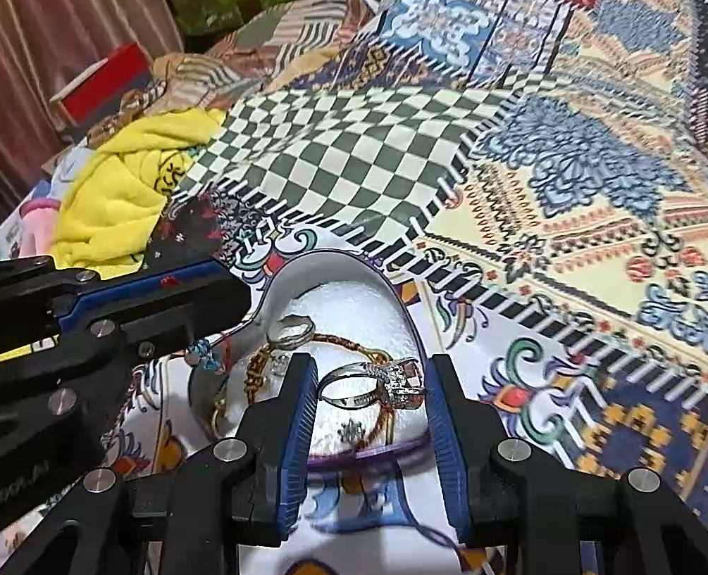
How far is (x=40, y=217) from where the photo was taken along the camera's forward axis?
547 millimetres

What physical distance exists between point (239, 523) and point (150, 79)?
111.2 centimetres

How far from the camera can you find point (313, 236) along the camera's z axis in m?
0.233

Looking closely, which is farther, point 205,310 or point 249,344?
point 249,344

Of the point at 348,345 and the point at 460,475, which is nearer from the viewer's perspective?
the point at 460,475

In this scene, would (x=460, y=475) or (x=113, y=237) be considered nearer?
(x=460, y=475)

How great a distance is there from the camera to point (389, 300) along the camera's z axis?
0.183 m

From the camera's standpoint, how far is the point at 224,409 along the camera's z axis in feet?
0.565

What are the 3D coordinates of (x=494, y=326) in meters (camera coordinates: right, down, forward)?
(0.063, 0.018, 0.189)

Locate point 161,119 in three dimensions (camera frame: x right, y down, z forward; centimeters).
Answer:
(-22.9, -19.5, 45.1)

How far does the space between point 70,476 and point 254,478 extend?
4.2 centimetres

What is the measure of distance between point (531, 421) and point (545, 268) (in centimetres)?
6.8

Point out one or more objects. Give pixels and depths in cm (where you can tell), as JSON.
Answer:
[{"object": "plain ring", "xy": [290, 330]}, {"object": "heart-shaped jewelry box", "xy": [339, 267], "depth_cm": 19.5}, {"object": "braided bracelet", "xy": [339, 341]}]

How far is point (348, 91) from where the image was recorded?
31.4cm

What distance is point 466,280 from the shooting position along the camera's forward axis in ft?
0.650

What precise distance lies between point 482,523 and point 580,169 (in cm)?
19.8

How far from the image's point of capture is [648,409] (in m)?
0.148

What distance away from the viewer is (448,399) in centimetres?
9.7
